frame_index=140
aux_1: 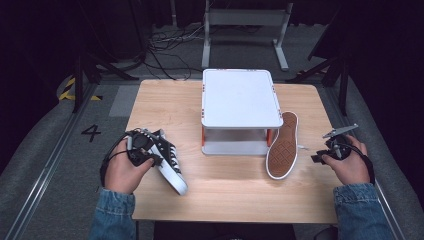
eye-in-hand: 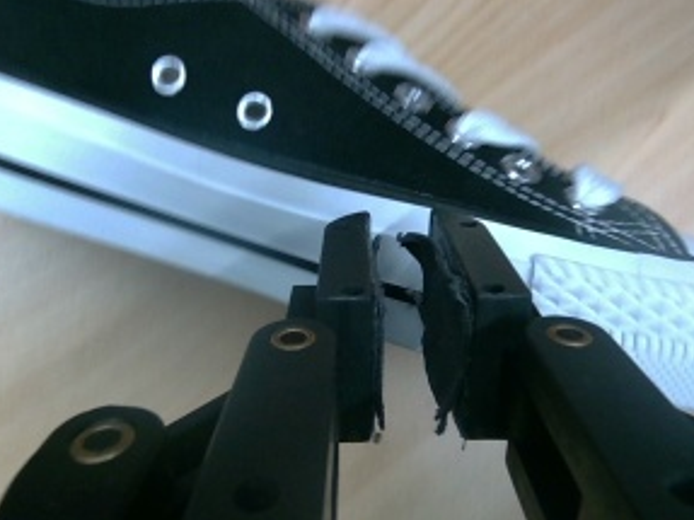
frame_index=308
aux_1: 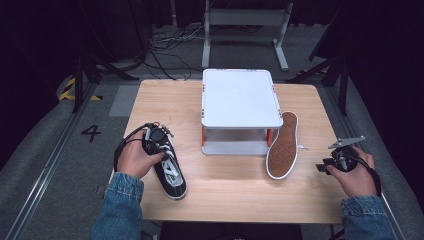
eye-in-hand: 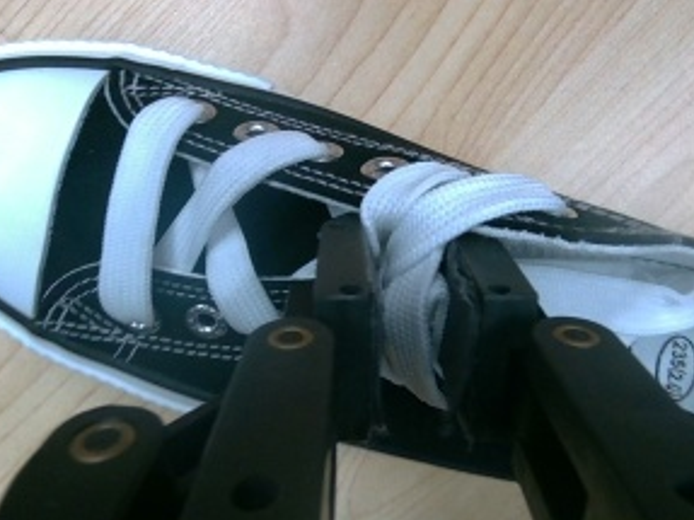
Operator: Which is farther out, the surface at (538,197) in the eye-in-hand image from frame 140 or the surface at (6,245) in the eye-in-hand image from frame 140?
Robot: the surface at (6,245) in the eye-in-hand image from frame 140
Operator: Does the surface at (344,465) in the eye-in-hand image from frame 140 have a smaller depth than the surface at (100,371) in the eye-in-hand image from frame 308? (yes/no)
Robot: no
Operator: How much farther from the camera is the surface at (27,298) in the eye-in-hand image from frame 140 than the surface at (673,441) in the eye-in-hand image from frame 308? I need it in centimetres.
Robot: 13.4 centimeters
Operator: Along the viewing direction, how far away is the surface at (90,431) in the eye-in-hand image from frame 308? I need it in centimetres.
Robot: 6.2 centimeters
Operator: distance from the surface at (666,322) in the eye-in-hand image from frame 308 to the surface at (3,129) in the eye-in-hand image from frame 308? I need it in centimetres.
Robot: 20.3 centimeters
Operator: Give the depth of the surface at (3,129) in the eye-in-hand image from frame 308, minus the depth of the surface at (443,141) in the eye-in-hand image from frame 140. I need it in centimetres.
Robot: 2.6 centimeters
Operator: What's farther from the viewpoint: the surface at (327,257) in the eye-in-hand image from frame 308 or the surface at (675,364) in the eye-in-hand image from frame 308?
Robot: the surface at (675,364) in the eye-in-hand image from frame 308
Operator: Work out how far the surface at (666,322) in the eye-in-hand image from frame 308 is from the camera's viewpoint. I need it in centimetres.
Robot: 14.1 centimeters
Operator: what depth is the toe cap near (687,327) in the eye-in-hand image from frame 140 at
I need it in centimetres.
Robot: 12.8 centimeters
